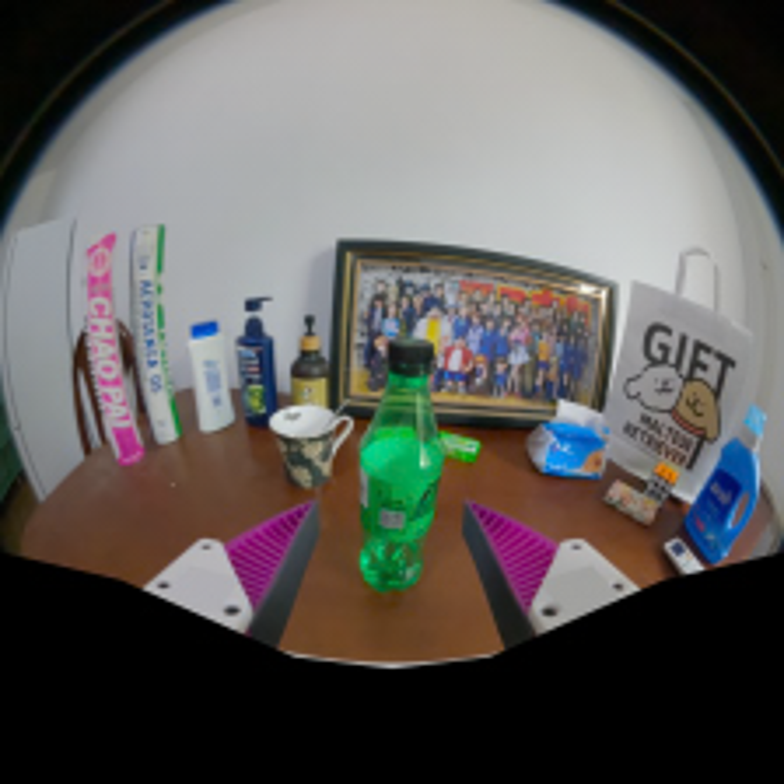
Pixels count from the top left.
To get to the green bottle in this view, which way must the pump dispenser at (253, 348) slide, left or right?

right

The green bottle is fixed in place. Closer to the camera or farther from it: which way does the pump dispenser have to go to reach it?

closer

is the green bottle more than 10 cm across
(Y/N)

N

